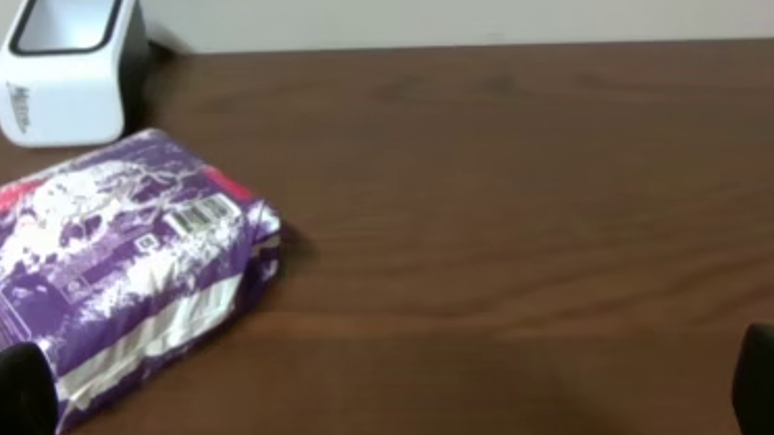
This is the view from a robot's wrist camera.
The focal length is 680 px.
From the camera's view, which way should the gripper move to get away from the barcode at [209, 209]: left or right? Right.
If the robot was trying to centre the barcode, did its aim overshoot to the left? No.
